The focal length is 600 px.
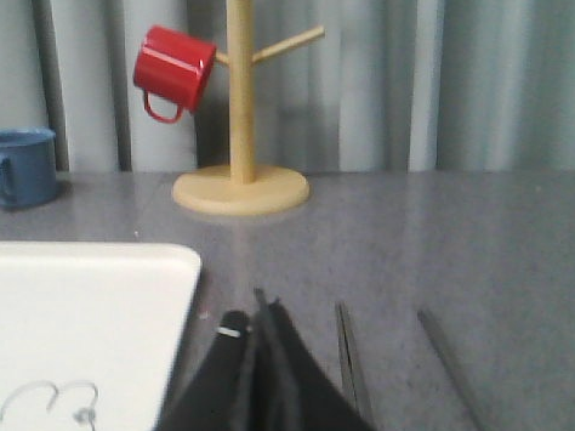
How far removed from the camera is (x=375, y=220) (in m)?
0.576

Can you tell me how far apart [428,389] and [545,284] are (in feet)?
0.558

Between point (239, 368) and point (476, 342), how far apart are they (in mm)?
320

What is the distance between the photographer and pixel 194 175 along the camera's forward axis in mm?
667

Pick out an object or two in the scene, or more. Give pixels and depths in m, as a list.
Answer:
- tray (18, 325): 0.381 m
- long thin handle (453, 367): 0.355 m

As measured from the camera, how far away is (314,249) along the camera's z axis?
20.02 inches

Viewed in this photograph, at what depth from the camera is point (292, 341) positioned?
9.9 centimetres

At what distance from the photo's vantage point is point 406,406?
1.060 feet

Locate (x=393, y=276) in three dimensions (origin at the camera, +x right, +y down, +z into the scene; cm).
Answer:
(8.0, 4.6, 46.4)

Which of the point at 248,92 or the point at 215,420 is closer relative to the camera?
the point at 215,420

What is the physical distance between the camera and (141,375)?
336 mm

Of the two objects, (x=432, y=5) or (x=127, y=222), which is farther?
(x=432, y=5)

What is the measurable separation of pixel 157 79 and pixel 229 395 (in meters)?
0.528

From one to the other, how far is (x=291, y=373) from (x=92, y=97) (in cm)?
66.9

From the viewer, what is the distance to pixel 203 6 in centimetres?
68.6

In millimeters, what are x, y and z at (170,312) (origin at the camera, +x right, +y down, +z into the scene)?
(-79, 65, 401)

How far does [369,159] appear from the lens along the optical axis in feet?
2.374

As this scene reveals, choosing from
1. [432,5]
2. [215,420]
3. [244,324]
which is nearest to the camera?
[215,420]
